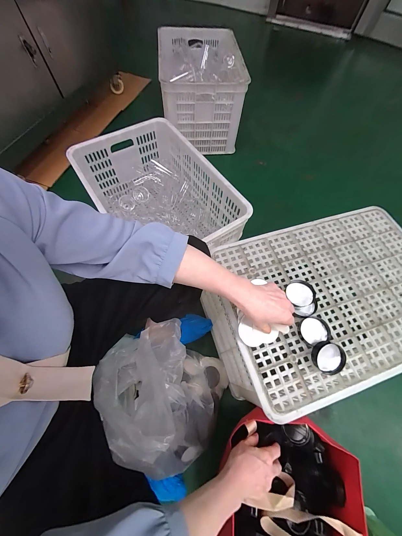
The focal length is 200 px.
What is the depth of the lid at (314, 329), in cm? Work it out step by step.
Opposite edges: (298, 331), (330, 331)
True size: about 7.5 cm
Apparent size = 330 - 298 = 32 px
Depth = focal length * true size / apparent size = 200 * 7.5 / 32 = 46.9 cm
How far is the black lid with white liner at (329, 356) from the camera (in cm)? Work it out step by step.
Opposite edges: (311, 358), (346, 358)
True size: about 7.5 cm
Apparent size = 346 - 311 = 35 px
Depth = focal length * true size / apparent size = 200 * 7.5 / 35 = 42.9 cm
